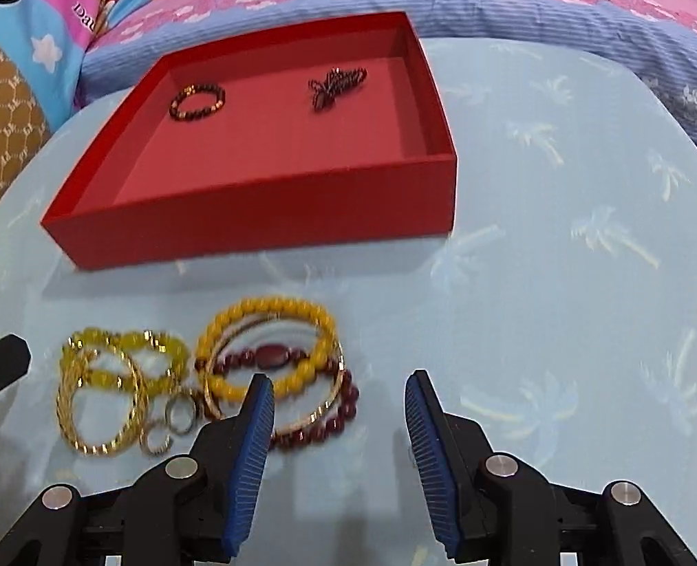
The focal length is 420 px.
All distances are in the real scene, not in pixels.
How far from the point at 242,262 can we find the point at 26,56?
453mm

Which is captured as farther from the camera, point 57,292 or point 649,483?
point 57,292

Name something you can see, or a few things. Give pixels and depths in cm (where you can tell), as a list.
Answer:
- dark red beaded bracelet (321,434)
- red tray (267,212): 20.7 cm
- small dark tangled chain (336,84)
- yellow beaded bracelet (267,348)
- small ring (180,412)
- gold chain bracelet (99,404)

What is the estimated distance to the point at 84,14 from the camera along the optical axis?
470 mm

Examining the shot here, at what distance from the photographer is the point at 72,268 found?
25.6 cm

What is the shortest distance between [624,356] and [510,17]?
39.3cm

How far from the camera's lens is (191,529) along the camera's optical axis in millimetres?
65

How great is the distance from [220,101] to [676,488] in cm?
42.4

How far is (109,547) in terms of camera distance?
0.06 meters

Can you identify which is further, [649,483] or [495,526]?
[649,483]

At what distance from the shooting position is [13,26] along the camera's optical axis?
332 mm

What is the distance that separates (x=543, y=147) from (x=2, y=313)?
1.336 ft

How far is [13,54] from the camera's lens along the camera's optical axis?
34.1cm

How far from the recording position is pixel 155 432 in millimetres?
178

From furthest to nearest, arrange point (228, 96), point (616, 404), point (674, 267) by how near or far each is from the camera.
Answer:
point (228, 96)
point (674, 267)
point (616, 404)

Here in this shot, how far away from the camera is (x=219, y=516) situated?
0.224ft

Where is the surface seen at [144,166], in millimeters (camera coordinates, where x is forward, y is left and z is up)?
(312, 167, 96)

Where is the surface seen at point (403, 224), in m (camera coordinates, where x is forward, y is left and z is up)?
(0.215, -0.028, 0.030)
